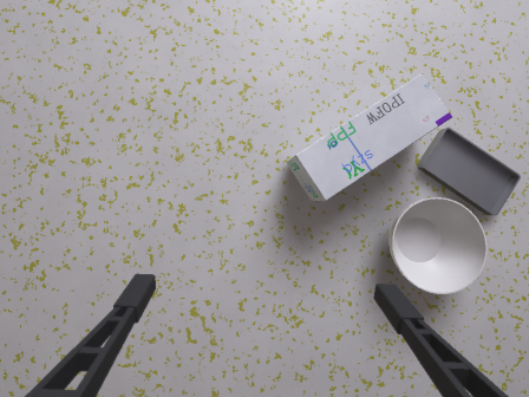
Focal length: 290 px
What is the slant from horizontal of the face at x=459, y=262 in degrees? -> 55
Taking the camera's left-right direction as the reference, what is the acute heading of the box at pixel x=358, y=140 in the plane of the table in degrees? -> 33
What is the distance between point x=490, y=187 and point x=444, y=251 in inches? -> 4
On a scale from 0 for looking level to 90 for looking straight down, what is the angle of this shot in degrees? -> 86
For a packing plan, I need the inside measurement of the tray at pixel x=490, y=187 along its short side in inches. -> 2
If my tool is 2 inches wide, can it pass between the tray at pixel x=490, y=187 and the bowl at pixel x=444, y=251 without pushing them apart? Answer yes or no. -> No
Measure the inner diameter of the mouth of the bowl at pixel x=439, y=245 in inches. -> 3
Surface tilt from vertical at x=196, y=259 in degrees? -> 90
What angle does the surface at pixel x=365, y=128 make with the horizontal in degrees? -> 0
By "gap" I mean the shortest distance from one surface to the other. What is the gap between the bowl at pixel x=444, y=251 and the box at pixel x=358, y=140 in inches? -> 2
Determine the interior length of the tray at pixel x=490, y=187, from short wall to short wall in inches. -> 4
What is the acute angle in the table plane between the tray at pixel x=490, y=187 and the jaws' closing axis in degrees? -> 33
